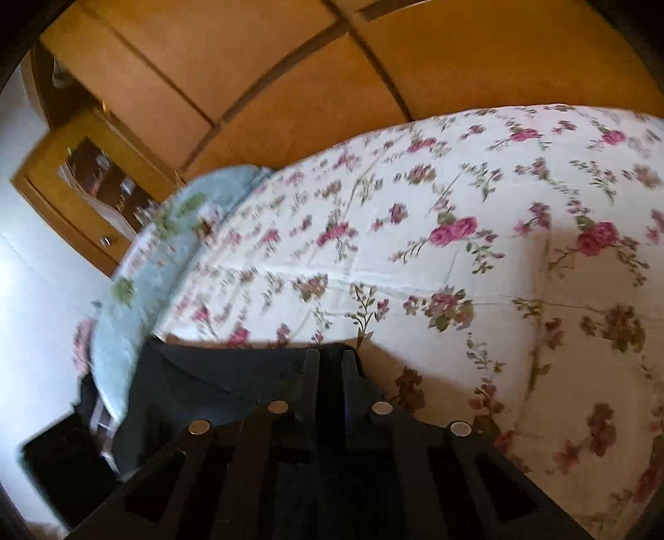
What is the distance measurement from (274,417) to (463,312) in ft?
0.276

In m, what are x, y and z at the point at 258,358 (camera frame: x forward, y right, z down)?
(0.146, -0.044, 0.042)

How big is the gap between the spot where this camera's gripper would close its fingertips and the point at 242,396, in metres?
0.060

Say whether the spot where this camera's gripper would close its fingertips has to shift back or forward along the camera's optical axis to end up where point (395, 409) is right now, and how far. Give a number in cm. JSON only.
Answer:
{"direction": "back", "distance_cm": 5.5}

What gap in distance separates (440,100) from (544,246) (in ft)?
0.803

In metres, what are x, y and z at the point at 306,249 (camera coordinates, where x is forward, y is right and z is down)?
(0.193, -0.018, -0.030)

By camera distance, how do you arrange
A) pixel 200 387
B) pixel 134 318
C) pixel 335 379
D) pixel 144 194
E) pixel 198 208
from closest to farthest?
pixel 335 379
pixel 200 387
pixel 134 318
pixel 198 208
pixel 144 194

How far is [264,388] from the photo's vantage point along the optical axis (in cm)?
12.9

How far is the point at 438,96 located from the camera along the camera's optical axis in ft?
0.711

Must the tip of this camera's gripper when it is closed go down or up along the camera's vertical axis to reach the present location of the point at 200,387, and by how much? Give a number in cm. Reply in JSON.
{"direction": "down", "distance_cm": 3.8}

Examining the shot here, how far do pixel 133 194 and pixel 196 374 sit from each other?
118.47 inches

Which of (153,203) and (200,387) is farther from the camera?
(153,203)

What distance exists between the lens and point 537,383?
2.50 inches

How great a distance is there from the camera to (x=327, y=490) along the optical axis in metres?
0.078

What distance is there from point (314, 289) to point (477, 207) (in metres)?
0.111

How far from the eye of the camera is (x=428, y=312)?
0.356 ft

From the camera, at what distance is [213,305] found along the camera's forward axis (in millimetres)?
241

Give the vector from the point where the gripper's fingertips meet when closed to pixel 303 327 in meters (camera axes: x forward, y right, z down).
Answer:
(0.018, -0.017, -0.014)

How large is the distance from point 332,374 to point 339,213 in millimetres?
131

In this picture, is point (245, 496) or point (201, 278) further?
point (201, 278)

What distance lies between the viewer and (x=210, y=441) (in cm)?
5.8

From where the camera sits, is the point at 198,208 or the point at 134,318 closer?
the point at 134,318

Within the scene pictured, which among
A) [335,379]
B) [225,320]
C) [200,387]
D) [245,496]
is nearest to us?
[245,496]

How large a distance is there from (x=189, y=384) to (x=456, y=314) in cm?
19.7

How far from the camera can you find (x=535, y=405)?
60mm

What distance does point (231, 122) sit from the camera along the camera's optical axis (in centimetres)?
39.3

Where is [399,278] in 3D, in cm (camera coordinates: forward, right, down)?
(12.8, 3.6, -0.5)
